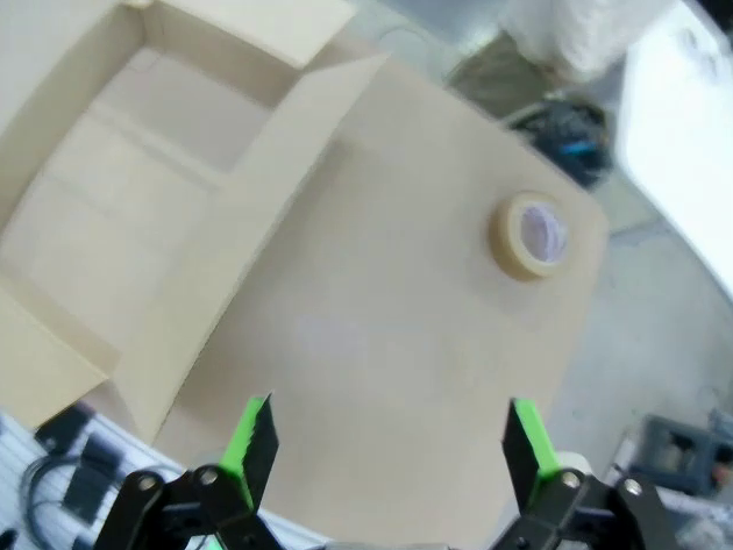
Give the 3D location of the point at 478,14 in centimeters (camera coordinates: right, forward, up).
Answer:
(55.5, 177.5, 130.3)

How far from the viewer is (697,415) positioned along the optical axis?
171.2 cm

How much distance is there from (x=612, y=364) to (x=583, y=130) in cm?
99.3

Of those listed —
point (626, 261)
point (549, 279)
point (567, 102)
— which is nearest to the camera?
point (549, 279)

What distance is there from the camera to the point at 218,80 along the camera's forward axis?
0.471 meters

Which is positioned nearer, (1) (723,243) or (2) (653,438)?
(1) (723,243)

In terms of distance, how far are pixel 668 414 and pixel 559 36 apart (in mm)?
1872

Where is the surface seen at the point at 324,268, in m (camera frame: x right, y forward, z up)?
(-0.048, 0.473, 0.008)

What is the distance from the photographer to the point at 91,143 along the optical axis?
0.420m

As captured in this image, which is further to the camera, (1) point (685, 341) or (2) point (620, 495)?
(1) point (685, 341)

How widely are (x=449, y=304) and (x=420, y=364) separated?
8.2cm

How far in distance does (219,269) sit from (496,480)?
43.8 cm

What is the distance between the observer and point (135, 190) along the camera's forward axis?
1.407ft

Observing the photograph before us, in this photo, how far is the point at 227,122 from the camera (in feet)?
1.536

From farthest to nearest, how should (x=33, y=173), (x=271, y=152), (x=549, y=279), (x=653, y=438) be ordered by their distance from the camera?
(x=653, y=438)
(x=549, y=279)
(x=33, y=173)
(x=271, y=152)

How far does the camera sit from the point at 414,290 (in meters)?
0.497

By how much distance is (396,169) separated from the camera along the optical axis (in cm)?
51.5

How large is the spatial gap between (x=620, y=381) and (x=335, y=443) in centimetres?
162.8

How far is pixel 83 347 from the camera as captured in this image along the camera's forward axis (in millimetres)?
367

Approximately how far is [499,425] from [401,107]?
0.434 m

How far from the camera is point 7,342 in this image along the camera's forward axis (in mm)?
247

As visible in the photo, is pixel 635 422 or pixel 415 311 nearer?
pixel 415 311

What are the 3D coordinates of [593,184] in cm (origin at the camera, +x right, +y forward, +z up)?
(77.0, 126.8, 31.3)
